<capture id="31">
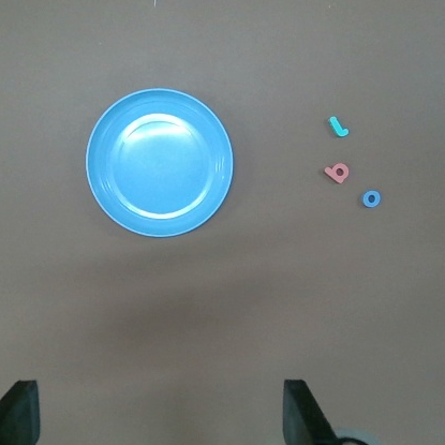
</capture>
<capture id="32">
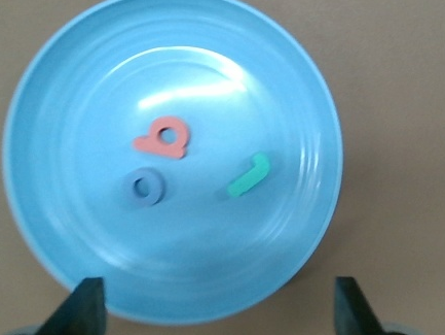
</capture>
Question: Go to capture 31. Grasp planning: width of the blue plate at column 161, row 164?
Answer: 7.8 inches

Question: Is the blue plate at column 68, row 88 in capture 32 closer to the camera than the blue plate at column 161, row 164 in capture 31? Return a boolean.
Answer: true

